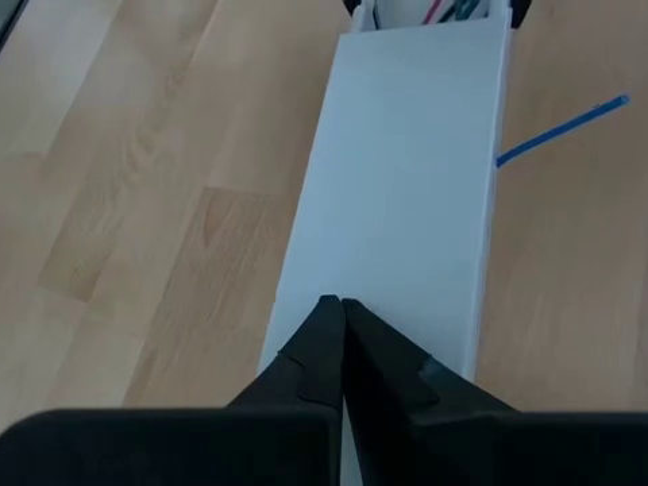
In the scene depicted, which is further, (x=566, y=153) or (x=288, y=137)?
(x=288, y=137)

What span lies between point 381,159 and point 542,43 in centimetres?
11.5

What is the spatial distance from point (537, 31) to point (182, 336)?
8.00 inches

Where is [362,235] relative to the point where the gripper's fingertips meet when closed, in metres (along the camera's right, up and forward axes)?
(0.004, 0.021, 0.007)

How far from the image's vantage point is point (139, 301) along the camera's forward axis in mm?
210

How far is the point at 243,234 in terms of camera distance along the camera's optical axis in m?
0.203

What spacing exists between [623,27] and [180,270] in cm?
21.4

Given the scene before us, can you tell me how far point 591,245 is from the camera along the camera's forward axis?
15.5cm

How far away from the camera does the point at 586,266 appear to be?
0.504 ft

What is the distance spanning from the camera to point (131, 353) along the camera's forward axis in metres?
0.201

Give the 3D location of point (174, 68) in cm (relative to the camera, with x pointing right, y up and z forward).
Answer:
(-8.6, 10.1, 24.9)

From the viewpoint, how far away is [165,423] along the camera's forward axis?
35mm

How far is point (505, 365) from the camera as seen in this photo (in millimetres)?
151

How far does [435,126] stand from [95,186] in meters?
0.199

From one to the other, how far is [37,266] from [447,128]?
229mm

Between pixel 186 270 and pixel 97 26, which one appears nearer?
pixel 186 270

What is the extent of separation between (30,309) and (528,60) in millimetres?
271

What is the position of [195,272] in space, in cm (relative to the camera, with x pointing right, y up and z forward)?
(-6.1, -1.4, 20.5)

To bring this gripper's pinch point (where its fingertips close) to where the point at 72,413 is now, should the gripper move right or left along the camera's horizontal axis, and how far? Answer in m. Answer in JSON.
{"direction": "left", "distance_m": 0.026}

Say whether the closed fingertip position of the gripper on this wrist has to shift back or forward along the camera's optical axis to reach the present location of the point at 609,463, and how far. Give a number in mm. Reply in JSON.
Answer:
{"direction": "back", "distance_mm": 71}

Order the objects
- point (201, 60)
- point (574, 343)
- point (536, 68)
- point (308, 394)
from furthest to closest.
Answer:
point (201, 60)
point (536, 68)
point (574, 343)
point (308, 394)

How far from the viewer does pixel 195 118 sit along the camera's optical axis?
0.234 metres

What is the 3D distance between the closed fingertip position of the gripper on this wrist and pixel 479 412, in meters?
0.053

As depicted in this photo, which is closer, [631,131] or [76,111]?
[631,131]

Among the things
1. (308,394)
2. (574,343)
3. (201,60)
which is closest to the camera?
(308,394)

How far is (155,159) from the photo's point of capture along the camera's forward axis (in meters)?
0.233

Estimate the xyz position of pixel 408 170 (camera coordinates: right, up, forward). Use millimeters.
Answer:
(23, 19, 120)
